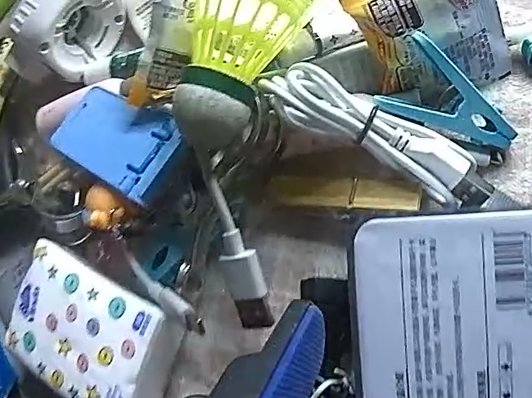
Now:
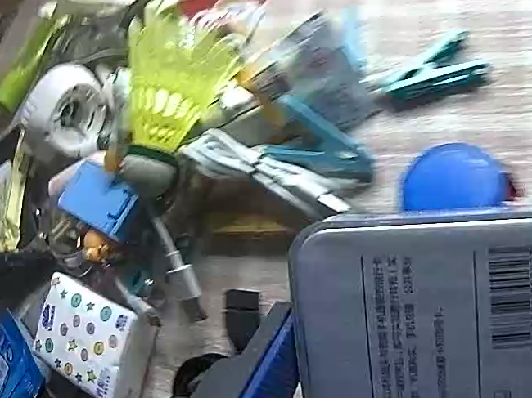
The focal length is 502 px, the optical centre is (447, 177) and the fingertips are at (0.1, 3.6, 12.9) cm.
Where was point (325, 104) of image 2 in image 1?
[459, 52]
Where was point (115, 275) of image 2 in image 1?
[129, 250]
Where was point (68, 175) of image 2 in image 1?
[67, 104]
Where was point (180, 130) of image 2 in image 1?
[264, 56]
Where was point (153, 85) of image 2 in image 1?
out of view
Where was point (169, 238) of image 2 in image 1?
[225, 208]
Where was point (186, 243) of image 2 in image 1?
[237, 215]
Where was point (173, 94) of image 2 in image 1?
[266, 4]
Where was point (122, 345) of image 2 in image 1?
[141, 355]
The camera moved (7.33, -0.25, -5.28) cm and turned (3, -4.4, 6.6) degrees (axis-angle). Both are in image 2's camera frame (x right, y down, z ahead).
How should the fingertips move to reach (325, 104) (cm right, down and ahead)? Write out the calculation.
Same point in image 1: (459, 52)
Lens distortion: small
Without the rotation = (459, 52) rotated by (-3, 4.4, -6.6) degrees = (484, 76)
Disparity in x = 484 − 325 = 159 px
Pixels from centre = 484 − 447 = 37 px
Depth = (focal length × move right − pixels from centre × move ahead) / disparity = (502 × 7.33 − 37 × (-5.28)) / 159 = (3679.66 − (-195.36)) / 159 = 3875.02 / 159 = 24.4 cm
Right of the camera ≈ -6.1 cm
Down from the camera ≈ -3.6 cm
Offset = (right, down, depth) − fingertips = (-6.1, -3.6, 24.4) − (0.1, 3.6, 12.9) = (-6.2, -7.2, 11.5) cm
Would the fingertips close on that exact spot? no
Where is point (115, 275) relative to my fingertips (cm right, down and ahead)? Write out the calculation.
Same point in image 1: (129, 250)
Lens distortion: too large to triangulate
Depth ≈ 22.4 cm
Right of the camera ≈ -17.9 cm
Down from the camera ≈ 5.3 cm
Offset = (right, down, depth) − fingertips = (-17.9, 5.3, 22.4) − (0.1, 3.6, 12.9) = (-18.0, 1.7, 9.5) cm
Would the fingertips close on that exact spot? no
